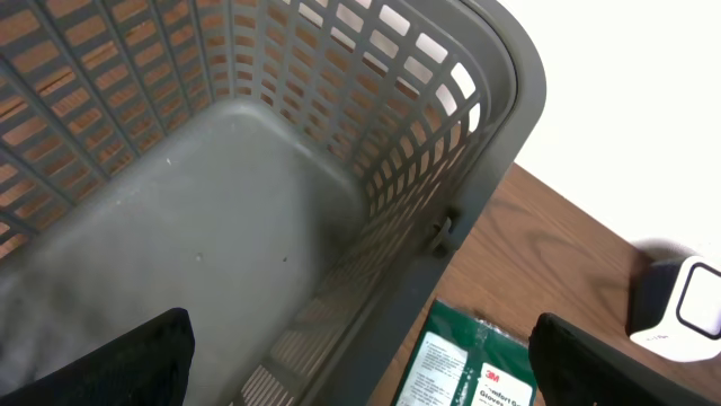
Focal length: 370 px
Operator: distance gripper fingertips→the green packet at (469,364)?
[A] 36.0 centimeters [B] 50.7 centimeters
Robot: A
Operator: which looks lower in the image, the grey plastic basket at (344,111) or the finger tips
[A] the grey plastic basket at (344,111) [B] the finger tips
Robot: B
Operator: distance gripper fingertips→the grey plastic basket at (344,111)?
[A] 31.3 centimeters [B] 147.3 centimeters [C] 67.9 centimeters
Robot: A
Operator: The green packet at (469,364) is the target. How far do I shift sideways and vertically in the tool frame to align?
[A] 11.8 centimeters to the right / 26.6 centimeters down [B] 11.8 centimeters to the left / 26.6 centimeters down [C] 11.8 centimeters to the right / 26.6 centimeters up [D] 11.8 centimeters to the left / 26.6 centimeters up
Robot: A
